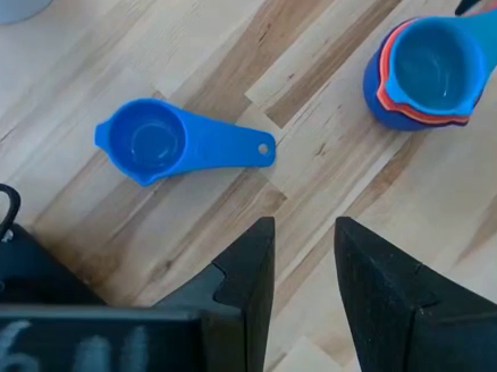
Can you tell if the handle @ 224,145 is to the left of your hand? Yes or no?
Yes
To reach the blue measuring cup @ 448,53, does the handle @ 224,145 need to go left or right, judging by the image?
Right
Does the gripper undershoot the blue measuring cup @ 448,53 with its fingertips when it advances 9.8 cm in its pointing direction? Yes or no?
Yes
